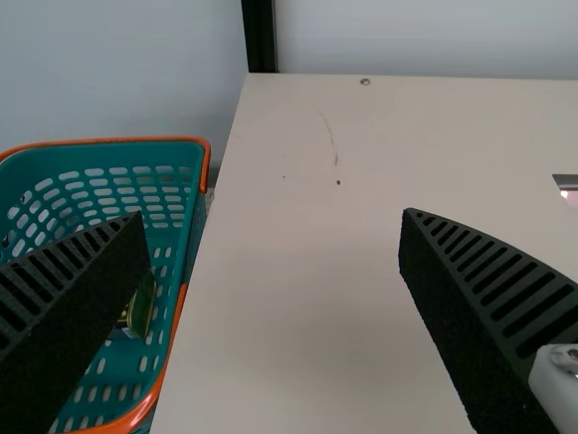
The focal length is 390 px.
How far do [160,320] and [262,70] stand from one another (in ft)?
1.275

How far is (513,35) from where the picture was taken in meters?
0.542

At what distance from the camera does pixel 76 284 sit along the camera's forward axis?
3.62 inches

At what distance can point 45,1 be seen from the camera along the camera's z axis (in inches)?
21.51

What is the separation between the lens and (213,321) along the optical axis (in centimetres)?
31.0

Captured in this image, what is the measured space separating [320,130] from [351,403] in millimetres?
308

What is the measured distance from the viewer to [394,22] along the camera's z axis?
21.21 inches

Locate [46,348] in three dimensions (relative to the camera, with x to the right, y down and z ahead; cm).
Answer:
(-5.1, 2.8, 8.2)

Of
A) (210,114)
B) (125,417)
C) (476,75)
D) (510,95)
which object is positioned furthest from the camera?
(210,114)

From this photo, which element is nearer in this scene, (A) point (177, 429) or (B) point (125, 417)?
(A) point (177, 429)

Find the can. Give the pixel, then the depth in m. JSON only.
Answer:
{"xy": [139, 307], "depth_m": 0.536}

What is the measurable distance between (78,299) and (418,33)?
1.917 feet

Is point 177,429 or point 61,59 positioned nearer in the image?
point 177,429

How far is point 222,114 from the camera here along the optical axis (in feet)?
2.203

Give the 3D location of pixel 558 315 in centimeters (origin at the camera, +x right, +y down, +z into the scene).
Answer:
(5.3, 1.9, 7.4)

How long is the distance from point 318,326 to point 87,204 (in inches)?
18.26

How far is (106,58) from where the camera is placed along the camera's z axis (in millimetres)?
604

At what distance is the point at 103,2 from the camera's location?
0.543 meters
